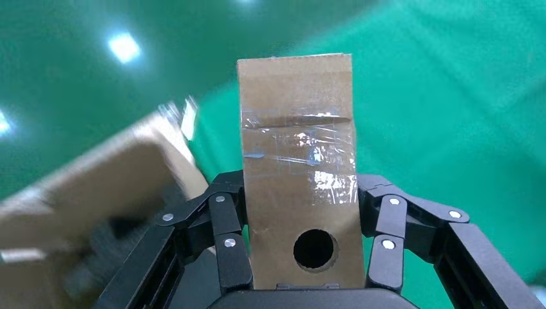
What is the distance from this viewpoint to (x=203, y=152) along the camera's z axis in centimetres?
54.6

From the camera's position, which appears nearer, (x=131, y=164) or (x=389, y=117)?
(x=131, y=164)

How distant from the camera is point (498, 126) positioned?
0.561m

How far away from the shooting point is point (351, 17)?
2.032ft

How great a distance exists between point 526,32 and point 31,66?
106.6 centimetres

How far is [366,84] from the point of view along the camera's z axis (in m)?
0.580

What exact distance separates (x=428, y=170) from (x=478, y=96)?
0.201 metres

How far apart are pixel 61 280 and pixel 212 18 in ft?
1.883

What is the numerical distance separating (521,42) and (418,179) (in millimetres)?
406

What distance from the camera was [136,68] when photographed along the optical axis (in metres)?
0.581

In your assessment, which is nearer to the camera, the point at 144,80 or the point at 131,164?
the point at 131,164

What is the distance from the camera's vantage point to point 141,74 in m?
0.579

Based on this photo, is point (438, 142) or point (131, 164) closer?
point (131, 164)

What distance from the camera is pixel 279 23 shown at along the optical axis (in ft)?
2.012

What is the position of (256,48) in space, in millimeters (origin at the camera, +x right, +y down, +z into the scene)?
(-37, -234, 598)

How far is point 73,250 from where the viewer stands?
48.5 centimetres

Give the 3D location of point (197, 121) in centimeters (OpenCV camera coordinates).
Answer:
(-15.1, -7.2, 56.0)
